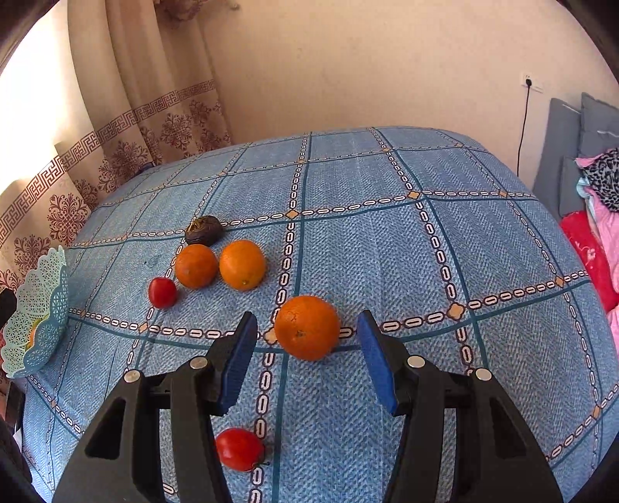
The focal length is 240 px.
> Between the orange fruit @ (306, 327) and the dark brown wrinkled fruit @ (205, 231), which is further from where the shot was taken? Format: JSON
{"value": "dark brown wrinkled fruit"}
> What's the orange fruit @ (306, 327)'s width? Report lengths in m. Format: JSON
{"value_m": 0.037}
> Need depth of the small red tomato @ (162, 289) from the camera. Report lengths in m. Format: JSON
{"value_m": 0.175}
